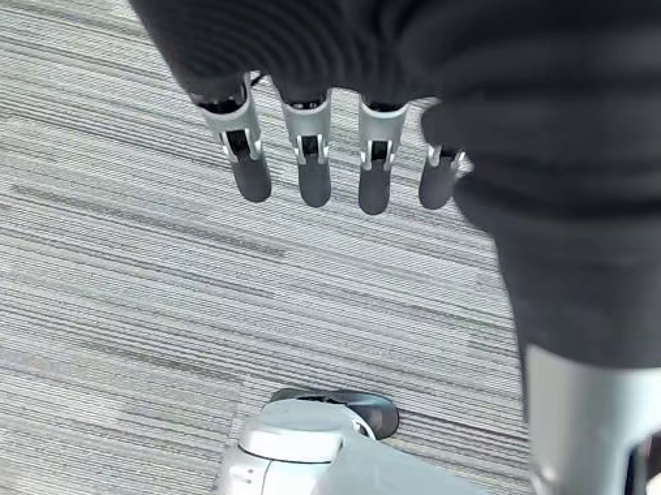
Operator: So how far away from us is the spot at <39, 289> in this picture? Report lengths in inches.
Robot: about 22.3 in
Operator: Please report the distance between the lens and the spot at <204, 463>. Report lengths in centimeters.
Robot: about 53.1 cm
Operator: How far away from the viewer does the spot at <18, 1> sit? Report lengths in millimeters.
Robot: about 665 mm
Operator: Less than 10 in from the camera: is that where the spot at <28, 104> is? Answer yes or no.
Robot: no
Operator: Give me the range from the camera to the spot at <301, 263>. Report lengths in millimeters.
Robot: about 594 mm
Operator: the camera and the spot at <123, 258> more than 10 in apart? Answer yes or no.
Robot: yes
